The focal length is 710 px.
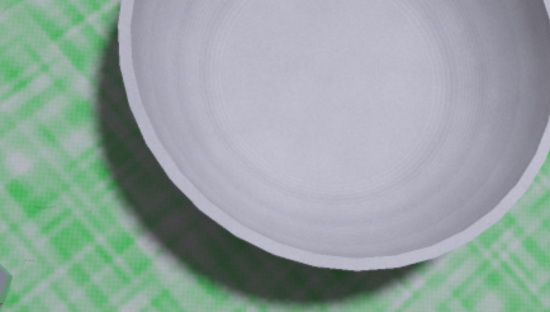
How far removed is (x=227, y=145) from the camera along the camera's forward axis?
0.201m

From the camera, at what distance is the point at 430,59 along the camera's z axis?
21.9 centimetres

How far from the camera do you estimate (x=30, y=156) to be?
19.9 centimetres

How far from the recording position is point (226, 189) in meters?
0.189

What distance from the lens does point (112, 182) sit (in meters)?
0.201

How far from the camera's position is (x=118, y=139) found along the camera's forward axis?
204 mm

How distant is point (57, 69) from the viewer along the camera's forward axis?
20.6 cm

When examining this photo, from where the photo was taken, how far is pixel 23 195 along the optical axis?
196 millimetres
